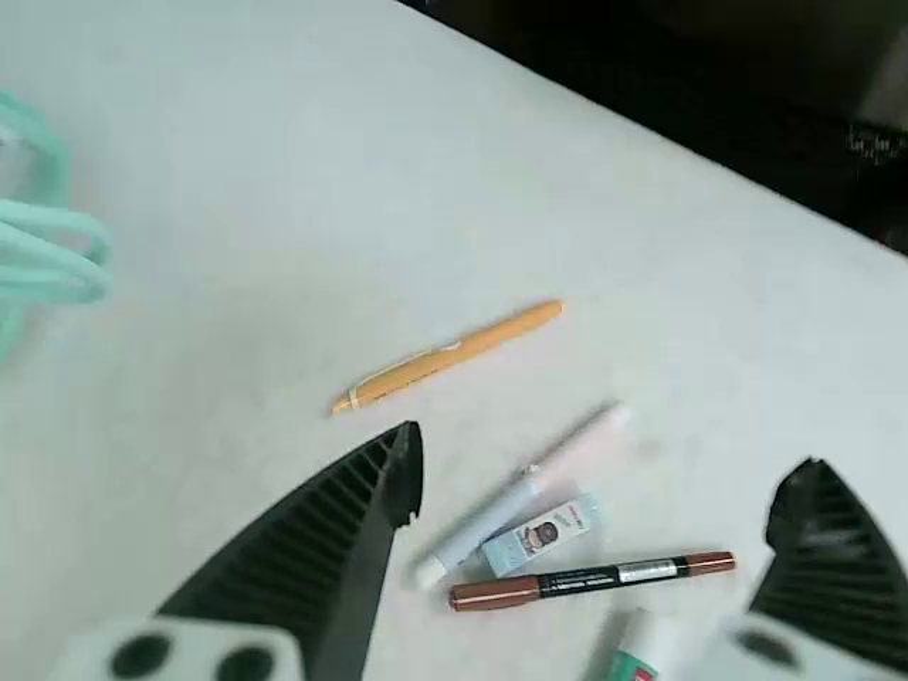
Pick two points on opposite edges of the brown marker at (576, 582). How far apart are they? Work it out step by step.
Actual span ≈ 13.7 cm
Endpoints: (448, 601), (735, 560)
Span in pixels = √((735 − 448)² + (601 − 560)²) = 290 px
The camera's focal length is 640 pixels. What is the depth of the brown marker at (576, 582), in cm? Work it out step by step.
Distance from the camera = focal length × actual span / span in pixels = 640 × 13.7 / 290 = 30.2 cm
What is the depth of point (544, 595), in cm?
28.9
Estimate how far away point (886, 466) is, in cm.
33.9
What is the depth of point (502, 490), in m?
0.32
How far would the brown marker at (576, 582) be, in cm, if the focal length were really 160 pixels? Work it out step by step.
Distance from the camera = focal length × actual span / span in pixels = 160 × 13.7 / 290 = 7.6 cm
